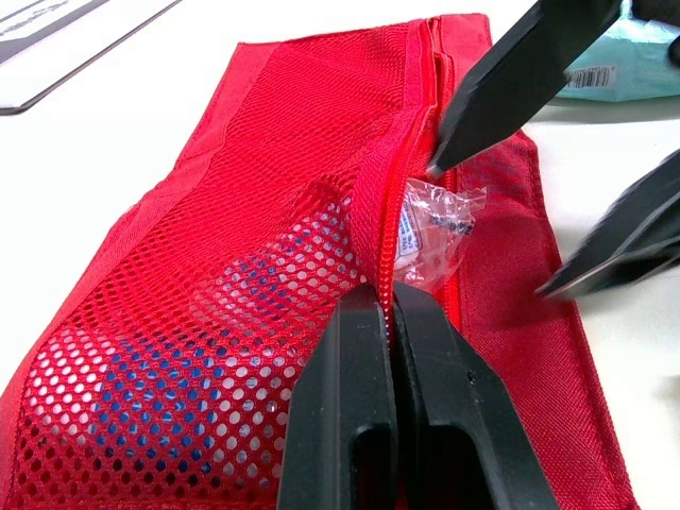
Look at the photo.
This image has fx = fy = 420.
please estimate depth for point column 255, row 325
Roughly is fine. 111mm
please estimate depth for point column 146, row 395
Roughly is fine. 100mm
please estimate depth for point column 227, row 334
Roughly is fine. 111mm
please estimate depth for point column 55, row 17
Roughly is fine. 392mm
